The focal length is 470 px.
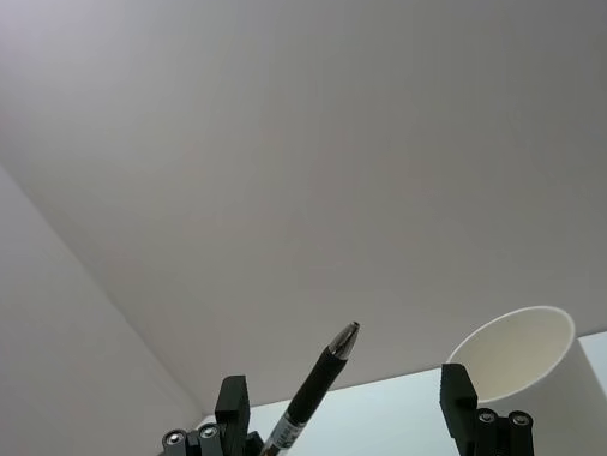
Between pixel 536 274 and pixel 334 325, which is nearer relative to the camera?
pixel 536 274

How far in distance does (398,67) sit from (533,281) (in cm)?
23.3

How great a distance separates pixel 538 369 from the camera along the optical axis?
0.31 m

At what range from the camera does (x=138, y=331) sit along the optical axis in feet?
2.94

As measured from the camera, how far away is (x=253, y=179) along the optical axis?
1.839 feet

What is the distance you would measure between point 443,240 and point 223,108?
0.28 meters

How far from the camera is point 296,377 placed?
2.308 feet

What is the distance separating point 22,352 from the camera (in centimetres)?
69.6

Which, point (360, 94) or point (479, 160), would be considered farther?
point (360, 94)

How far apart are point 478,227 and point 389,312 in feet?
0.53

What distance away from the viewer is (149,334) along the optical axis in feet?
2.90

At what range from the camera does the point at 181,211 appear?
655 millimetres

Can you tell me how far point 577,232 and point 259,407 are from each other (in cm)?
55.5

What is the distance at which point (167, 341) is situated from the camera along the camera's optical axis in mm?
863

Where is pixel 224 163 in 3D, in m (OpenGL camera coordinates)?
(-0.093, 0.076, -0.573)

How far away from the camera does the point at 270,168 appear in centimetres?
53.9

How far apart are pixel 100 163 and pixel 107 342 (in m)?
0.29

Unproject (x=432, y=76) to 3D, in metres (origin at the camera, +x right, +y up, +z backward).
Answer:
(0.109, 0.128, -0.397)

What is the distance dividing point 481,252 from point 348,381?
0.950ft

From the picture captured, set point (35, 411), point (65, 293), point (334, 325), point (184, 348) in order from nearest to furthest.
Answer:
1. point (334, 325)
2. point (35, 411)
3. point (65, 293)
4. point (184, 348)

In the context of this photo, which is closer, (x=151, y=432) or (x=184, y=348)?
(x=151, y=432)

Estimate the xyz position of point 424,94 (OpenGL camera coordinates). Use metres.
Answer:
(0.105, 0.116, -0.408)

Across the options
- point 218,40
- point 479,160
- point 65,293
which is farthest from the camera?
point 65,293
